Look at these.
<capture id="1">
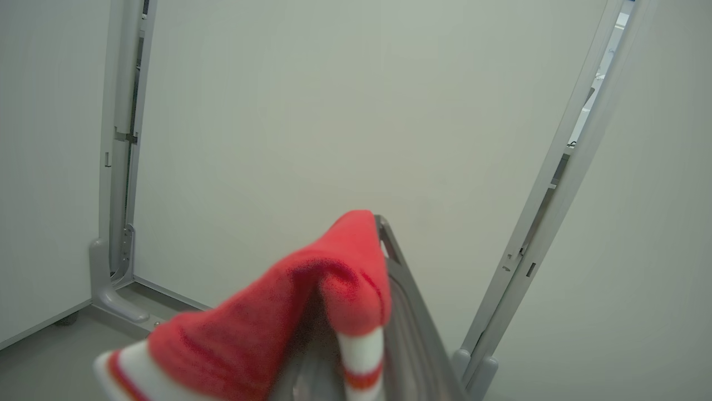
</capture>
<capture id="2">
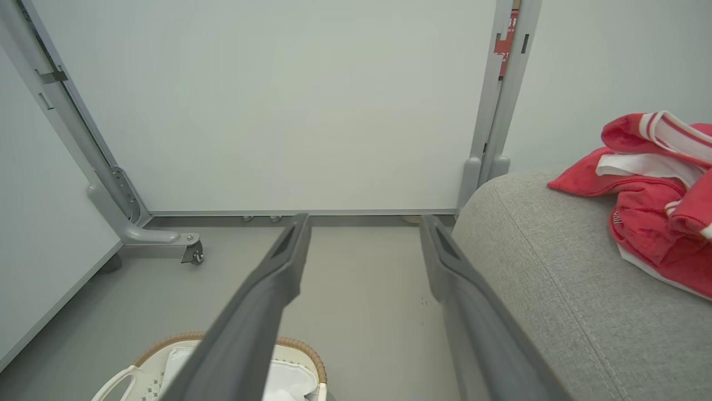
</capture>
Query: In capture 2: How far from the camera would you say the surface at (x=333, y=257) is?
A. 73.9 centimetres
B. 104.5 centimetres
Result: A. 73.9 centimetres
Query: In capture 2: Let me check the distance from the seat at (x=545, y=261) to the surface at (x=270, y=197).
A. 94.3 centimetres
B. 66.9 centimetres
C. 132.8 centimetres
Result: B. 66.9 centimetres
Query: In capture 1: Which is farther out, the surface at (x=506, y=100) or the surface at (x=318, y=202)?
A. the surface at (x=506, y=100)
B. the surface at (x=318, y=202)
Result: B. the surface at (x=318, y=202)
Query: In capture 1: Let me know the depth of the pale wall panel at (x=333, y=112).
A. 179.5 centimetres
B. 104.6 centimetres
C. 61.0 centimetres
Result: C. 61.0 centimetres
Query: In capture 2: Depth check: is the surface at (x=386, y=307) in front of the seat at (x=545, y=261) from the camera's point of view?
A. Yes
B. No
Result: B. No
